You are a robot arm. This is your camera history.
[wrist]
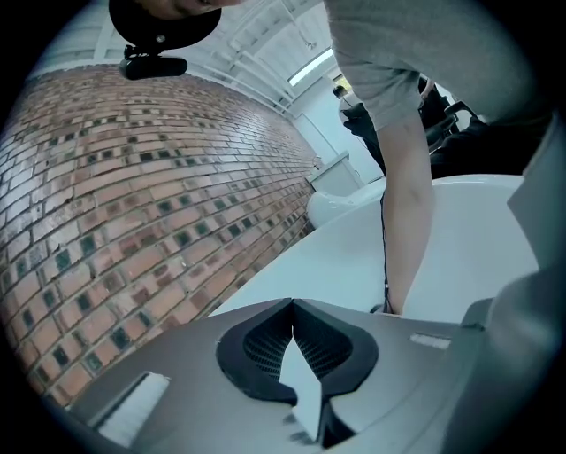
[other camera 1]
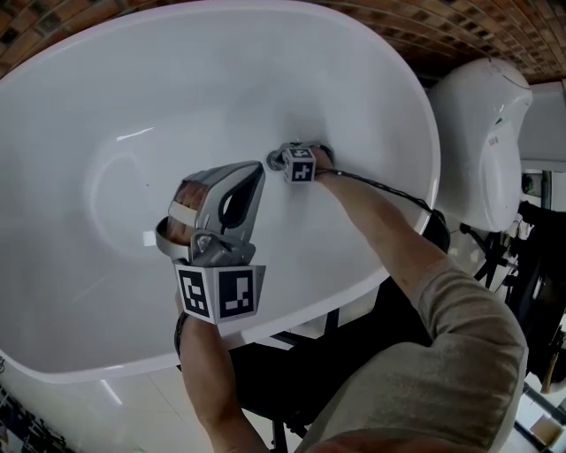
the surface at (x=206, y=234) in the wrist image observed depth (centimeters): 41.6
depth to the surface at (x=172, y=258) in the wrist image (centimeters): 31.2
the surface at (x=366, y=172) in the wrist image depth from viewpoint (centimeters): 247.6
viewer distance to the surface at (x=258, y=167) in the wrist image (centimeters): 81.4
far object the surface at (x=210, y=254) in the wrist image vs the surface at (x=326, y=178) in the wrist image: surface at (x=326, y=178) in the wrist image
